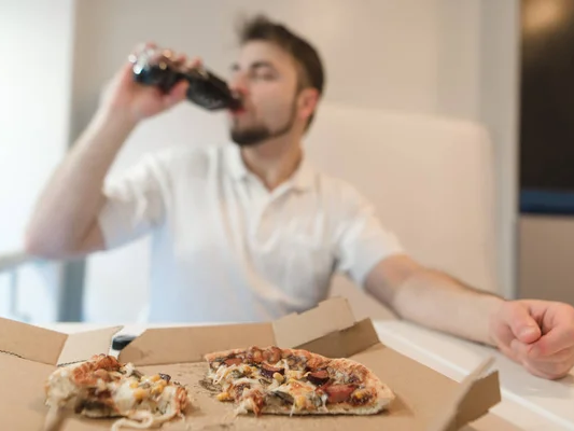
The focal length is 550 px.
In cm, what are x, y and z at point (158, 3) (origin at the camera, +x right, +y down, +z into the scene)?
(-34, -56, 146)

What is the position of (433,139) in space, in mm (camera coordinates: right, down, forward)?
(354, -184, 1340)

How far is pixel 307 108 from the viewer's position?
124 cm

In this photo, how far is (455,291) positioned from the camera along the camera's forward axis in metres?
0.77

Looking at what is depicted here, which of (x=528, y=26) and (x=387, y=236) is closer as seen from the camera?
(x=387, y=236)

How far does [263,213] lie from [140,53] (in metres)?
0.37

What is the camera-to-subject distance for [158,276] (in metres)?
1.10

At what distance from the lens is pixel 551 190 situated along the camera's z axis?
1.63 m

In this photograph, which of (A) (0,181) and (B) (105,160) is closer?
(B) (105,160)

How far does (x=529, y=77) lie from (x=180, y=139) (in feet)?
3.36

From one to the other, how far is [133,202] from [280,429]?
77cm

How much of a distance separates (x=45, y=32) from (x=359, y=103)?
854mm

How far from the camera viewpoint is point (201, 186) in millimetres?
1107

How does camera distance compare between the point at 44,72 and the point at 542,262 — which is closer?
the point at 44,72

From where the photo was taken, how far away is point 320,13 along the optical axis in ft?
5.22

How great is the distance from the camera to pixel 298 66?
4.06 ft

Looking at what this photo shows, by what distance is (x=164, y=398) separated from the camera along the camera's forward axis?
1.25 feet

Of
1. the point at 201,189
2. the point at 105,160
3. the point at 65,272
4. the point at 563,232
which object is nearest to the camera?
the point at 105,160

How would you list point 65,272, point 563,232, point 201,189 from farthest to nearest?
1. point 563,232
2. point 65,272
3. point 201,189

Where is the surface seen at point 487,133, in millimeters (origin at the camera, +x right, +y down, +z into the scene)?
(499, -205, 1381)

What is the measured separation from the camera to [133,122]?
3.19 feet

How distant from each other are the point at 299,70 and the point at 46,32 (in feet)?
1.94

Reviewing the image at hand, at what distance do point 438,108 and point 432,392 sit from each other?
137 cm
